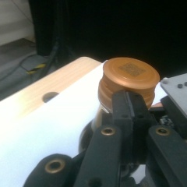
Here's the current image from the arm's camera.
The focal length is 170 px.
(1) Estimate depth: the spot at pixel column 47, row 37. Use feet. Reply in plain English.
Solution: It's 5.0 feet away.
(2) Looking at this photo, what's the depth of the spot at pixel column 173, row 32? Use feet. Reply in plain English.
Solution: About 2.5 feet.
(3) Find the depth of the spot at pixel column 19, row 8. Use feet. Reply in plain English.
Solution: The camera is 4.9 feet from the spot at pixel column 19, row 8.
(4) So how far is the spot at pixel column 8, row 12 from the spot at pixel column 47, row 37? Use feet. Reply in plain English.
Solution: About 1.1 feet, straight-line.
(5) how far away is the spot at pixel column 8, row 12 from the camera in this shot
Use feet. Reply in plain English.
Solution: 4.7 feet or so.
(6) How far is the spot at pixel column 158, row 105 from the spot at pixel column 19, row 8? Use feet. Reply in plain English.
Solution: Just about 5.4 feet.
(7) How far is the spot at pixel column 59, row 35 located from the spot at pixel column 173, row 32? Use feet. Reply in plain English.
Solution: Roughly 2.9 feet.
